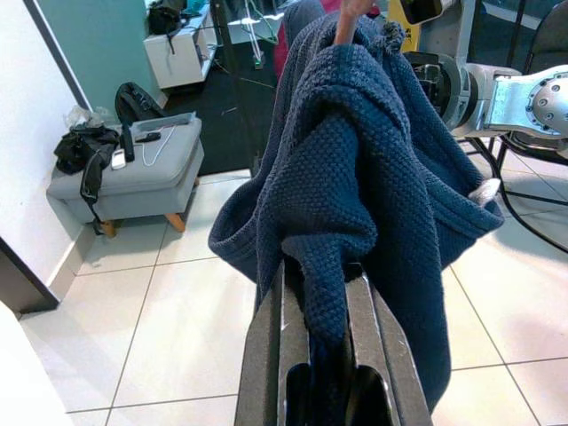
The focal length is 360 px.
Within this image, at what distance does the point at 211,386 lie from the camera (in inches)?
38.92

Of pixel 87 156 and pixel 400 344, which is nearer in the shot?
pixel 400 344

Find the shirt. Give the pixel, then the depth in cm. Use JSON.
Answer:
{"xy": [333, 221], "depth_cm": 8.2}

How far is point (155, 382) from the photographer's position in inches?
39.60

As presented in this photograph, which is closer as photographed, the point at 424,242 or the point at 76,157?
the point at 424,242

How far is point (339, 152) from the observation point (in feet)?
0.266

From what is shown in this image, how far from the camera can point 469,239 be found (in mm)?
136

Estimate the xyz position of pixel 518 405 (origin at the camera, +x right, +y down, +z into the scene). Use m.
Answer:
(0.573, 0.478, 0.888)

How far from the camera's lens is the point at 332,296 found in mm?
73

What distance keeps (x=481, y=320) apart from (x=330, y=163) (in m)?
1.179

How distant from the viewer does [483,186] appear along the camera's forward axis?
0.157 m

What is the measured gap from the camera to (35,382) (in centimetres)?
102.6

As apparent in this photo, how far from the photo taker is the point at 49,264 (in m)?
1.227

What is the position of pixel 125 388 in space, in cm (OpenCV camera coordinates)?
(-45.1, 49.1, 99.7)

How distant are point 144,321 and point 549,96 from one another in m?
1.182

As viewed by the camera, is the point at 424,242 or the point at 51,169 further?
the point at 51,169
